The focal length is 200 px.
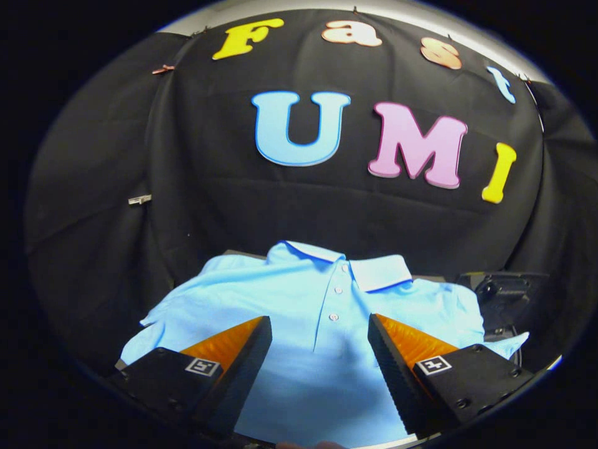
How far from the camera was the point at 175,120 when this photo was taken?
0.610 m

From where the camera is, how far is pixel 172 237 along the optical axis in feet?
2.630

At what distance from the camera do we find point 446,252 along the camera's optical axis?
698 millimetres

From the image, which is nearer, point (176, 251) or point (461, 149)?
point (461, 149)

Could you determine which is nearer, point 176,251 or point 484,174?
point 484,174

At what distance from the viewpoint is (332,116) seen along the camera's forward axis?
572 mm

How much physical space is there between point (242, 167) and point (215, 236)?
367 mm

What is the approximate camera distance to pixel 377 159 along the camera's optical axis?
612 millimetres

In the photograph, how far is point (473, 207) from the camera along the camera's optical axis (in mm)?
591

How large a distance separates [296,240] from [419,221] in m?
0.492

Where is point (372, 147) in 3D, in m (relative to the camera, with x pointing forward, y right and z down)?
(0.597, 0.241, -0.300)

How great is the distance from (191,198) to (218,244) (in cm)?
26.5

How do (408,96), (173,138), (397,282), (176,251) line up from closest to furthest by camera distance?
(397,282), (408,96), (173,138), (176,251)

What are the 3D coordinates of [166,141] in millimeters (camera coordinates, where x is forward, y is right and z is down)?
(631, -579, -399)

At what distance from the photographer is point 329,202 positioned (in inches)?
27.80

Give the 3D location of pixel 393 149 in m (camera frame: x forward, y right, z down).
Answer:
(0.584, 0.313, -0.298)

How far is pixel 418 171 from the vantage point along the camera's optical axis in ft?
1.956

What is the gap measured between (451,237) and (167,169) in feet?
4.129

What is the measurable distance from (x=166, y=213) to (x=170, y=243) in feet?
0.539

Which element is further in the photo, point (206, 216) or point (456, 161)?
point (206, 216)

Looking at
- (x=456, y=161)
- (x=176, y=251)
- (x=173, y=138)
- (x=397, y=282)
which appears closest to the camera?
(x=397, y=282)

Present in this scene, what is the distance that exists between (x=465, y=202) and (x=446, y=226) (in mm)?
145

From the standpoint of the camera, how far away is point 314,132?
60.4 cm
